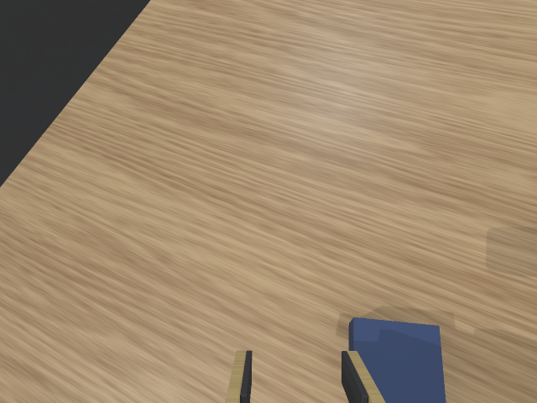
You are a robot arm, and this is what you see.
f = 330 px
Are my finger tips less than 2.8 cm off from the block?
No

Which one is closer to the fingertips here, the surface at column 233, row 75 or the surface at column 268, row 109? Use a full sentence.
From the fingertips, the nearer of the surface at column 233, row 75 and the surface at column 268, row 109 is the surface at column 268, row 109.

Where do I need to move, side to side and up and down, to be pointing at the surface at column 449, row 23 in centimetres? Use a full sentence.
Depth aside, aligning with the surface at column 449, row 23 needs a move of 13.9 cm right and 20.4 cm up.

